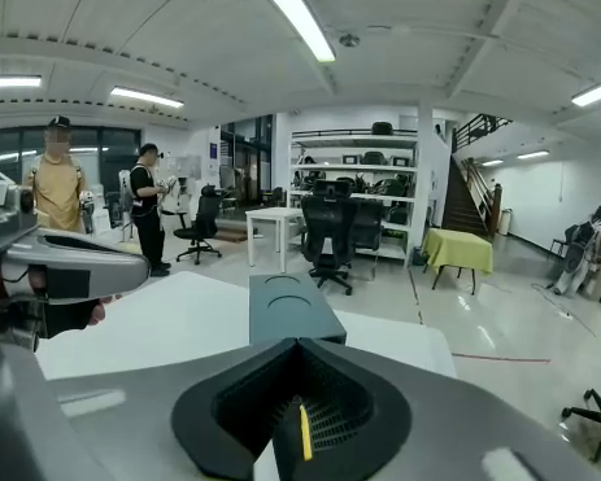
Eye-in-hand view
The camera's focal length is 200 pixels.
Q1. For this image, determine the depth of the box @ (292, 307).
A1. 14.1 inches.

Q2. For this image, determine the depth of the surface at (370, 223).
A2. 90.2 inches.

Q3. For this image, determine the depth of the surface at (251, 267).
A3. 105.6 inches.

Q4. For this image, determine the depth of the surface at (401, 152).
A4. 117.2 inches.

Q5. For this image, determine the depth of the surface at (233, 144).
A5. 232.8 inches.

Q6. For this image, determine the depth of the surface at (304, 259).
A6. 118.4 inches.

